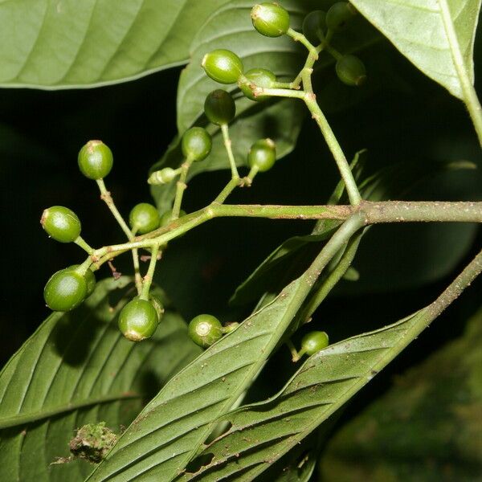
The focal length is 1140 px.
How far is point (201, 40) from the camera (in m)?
0.217
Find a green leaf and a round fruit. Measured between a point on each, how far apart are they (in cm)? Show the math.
Green leaf: pixel (304, 401), depth ≈ 18.5 cm
Round fruit: pixel (65, 290), depth ≈ 17.9 cm
Offset in the image plane ≈ 4.2 cm
Depth offset = 18.5 - 17.9 = 0.6 cm
Straight-line distance = sqrt(offset in the image plane^2 + depth offset^2) = sqrt(4.2^2 + 0.6^2) = 4.2 cm
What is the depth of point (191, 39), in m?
0.225
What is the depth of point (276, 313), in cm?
18.2
